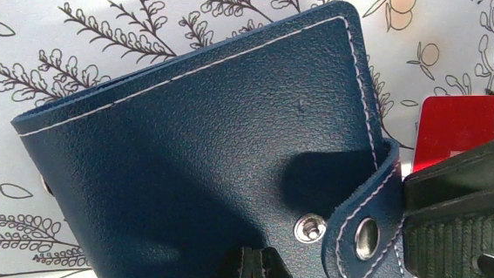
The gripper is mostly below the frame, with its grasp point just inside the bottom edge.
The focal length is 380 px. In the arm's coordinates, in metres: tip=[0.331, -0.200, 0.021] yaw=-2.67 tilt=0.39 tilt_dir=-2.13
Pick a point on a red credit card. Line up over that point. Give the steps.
Red credit card: at (463, 120)
Going straight down, the gripper lands at: (235, 237)
Gap right in the picture ~ 0.079 m
Gap up in the picture ~ 0.028 m
Picture right, in the arm's axes = (cos(yaw), sin(yaw)) = (cos(-2.67), sin(-2.67)) = (-0.891, -0.454)
Picture up, in the arm's axes = (-sin(yaw), cos(yaw)) = (0.454, -0.891)
Move = gap right * picture right + gap up * picture up = 0.079 * (-0.891, -0.454) + 0.028 * (0.454, -0.891) = (-0.058, -0.061) m
Target = tip + move = (0.331, -0.200) + (-0.058, -0.061) = (0.273, -0.261) m
Length of the move = sqrt((-0.058)**2 + (-0.061)**2) = 0.084 m
Lined up before the move (within 0.02 m)? 0.084 >= 0.02, so no
